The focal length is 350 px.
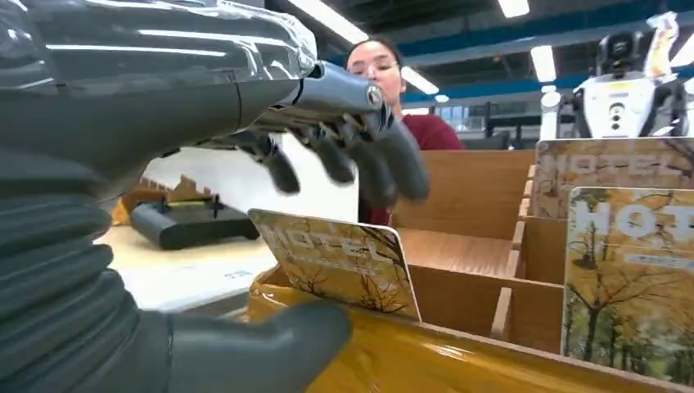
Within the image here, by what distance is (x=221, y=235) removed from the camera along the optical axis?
559 mm

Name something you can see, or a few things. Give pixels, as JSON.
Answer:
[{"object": "card", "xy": [335, 260]}]
